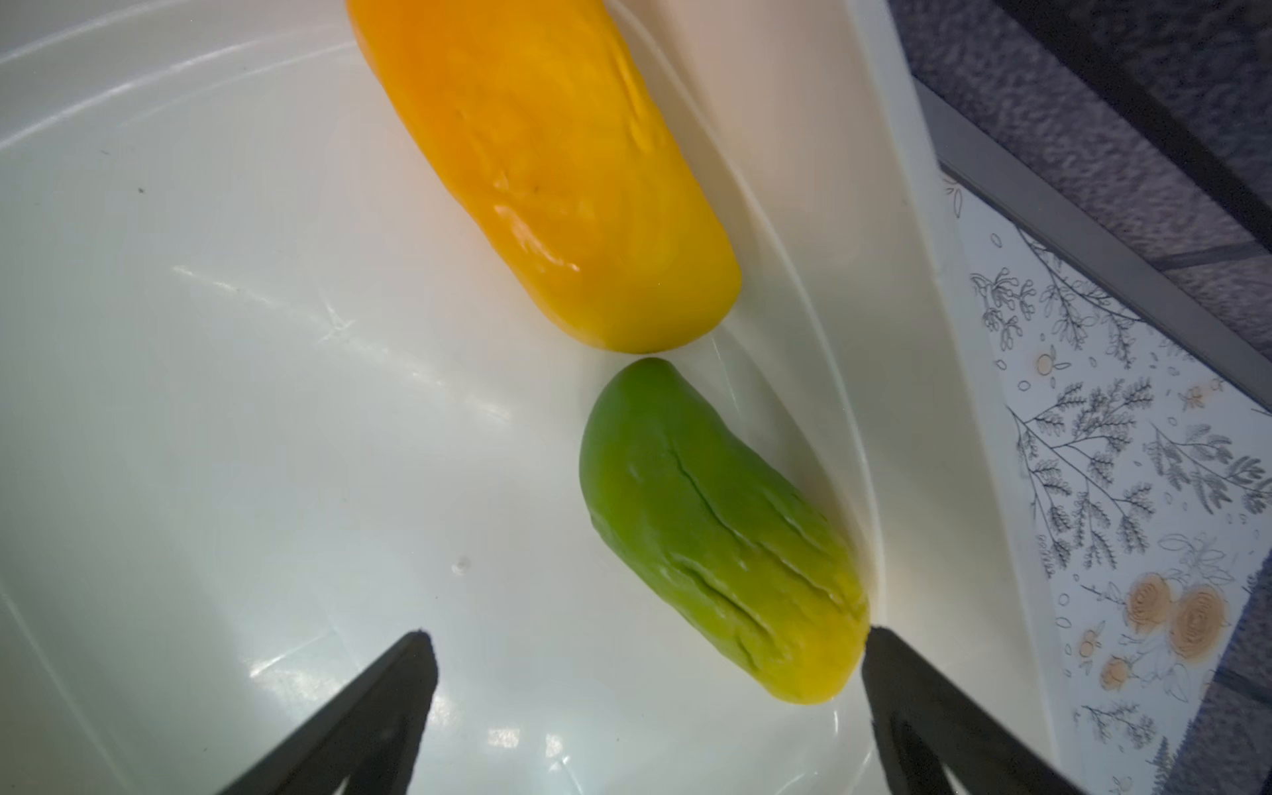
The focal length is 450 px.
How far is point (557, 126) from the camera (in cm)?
9.8
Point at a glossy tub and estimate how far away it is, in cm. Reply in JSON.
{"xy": [207, 346], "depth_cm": 13.0}
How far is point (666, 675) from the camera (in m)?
0.17
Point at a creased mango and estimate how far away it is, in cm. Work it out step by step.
Pixel: (717, 544)
Edges: (662, 599), (783, 476)
Apparent span = sqrt((783 - 662)^2 + (599 - 476)^2) = 173 px
Actual span: about 4.7 cm
Depth = focal length * actual span / apparent span = 450 * 4.7 / 173 = 12.2 cm
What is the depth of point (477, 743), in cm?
15.9
